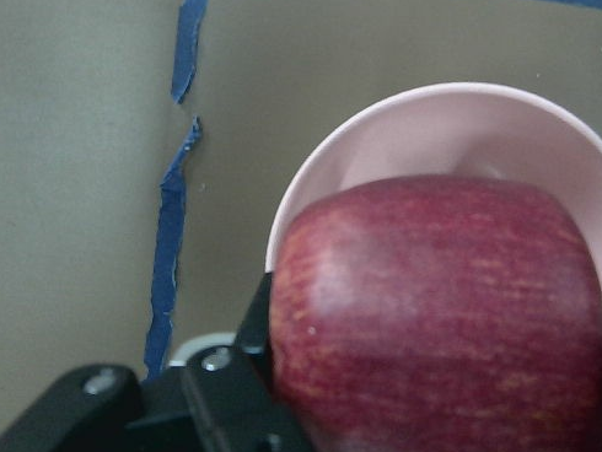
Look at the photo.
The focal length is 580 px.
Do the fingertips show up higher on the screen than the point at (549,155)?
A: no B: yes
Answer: A
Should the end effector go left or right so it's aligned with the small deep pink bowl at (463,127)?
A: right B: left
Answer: A
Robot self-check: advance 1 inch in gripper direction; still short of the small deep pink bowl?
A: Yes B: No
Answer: A
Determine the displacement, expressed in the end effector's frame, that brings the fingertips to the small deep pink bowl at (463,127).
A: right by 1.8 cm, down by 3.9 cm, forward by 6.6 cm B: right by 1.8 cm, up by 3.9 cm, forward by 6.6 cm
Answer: B
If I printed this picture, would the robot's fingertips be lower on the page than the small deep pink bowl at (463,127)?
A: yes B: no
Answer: A
